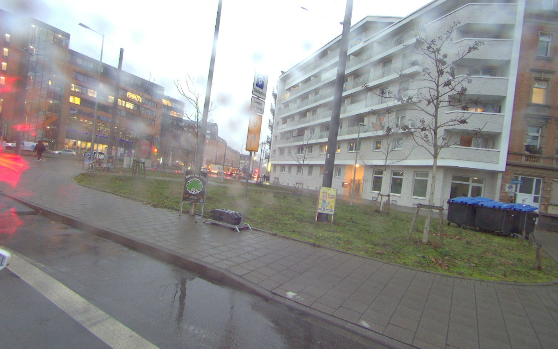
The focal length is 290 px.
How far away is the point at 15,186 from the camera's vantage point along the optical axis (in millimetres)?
9688

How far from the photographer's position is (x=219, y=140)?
696cm

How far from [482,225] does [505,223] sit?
836 millimetres

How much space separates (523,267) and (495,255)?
47.3 inches

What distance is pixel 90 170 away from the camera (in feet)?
69.9

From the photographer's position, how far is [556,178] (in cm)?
2266

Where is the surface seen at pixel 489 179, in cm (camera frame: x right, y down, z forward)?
(1739, -27, 2385)

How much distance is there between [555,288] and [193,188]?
27.7ft

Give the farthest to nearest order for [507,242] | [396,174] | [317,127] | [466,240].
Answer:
[317,127]
[396,174]
[507,242]
[466,240]

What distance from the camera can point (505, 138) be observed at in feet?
73.7

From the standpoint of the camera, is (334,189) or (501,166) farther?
(501,166)

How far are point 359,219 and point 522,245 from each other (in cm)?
579

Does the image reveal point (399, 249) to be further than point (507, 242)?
No

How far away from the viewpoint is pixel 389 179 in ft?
97.5

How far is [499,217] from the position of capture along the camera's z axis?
12366 millimetres

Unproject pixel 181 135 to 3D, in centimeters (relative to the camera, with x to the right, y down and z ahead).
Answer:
(-1466, -664, 4247)

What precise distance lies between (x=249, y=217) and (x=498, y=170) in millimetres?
22516

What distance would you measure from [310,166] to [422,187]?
20.0 m

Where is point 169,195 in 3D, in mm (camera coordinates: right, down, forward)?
(-4558, 527, 11826)

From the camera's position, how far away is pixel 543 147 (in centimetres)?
2264

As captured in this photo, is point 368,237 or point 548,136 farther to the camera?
point 548,136

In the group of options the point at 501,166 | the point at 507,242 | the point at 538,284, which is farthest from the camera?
the point at 501,166

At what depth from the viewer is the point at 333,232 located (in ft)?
28.6
